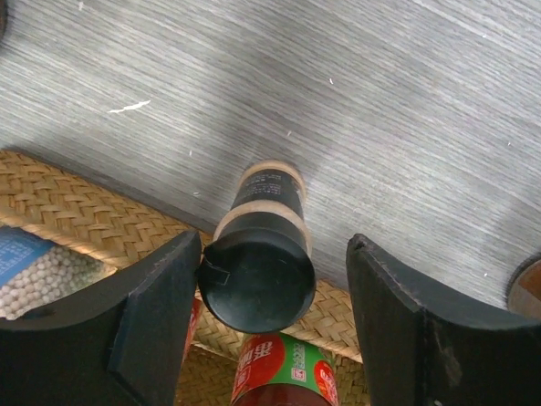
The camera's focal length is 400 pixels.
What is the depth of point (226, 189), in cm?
23.5
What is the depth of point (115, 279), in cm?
9.6
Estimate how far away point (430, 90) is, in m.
0.211
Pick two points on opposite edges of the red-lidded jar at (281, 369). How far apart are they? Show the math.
True span: about 4.7 cm
Endpoints: (237, 369), (332, 369)
Apparent span = 332 - 237 = 95 px
